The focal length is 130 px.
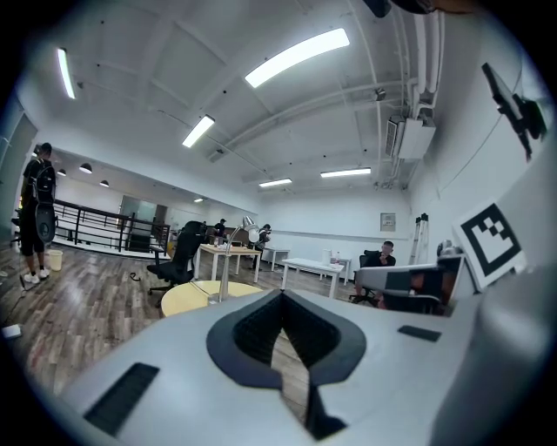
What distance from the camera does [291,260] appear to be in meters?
2.137

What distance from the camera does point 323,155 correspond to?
3.198 meters

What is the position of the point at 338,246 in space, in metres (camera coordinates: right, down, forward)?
(1.870, 0.731, 4.053)

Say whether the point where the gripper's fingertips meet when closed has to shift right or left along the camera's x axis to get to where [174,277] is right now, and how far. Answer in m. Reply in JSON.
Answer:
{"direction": "left", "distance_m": 1.285}

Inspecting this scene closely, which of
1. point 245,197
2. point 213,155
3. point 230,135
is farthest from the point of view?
point 245,197

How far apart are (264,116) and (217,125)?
1266 millimetres

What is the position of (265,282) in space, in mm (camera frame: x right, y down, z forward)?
(-360, 1413, 3025)

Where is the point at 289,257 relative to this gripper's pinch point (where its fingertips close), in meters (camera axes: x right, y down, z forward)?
(0.326, 1.216, 4.861)

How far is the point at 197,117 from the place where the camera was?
2.357 metres

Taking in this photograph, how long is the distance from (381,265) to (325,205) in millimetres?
2912

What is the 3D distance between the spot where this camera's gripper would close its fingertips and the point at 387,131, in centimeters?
281.6

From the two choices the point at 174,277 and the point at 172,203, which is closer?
the point at 174,277

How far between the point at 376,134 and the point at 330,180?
2.135 metres

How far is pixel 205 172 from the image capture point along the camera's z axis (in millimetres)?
3903

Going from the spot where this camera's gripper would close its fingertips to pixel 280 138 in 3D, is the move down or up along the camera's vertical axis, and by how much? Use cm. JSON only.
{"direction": "up", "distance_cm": 217.9}

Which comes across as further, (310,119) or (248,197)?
(248,197)

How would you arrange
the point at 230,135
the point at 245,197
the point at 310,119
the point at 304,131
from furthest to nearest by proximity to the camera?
the point at 245,197, the point at 230,135, the point at 304,131, the point at 310,119

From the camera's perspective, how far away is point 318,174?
4.046m

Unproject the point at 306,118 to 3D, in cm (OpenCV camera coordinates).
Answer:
(53.8, -218.6, 225.8)

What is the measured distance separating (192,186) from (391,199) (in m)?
6.202

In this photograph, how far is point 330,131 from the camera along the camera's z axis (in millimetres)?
2431

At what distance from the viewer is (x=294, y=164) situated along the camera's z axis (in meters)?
3.796

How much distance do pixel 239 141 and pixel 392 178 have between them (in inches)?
169.93

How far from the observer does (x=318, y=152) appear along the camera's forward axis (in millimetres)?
3123

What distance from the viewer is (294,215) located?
16.664 ft

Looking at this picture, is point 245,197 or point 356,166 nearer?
point 356,166

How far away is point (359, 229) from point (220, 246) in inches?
152.77
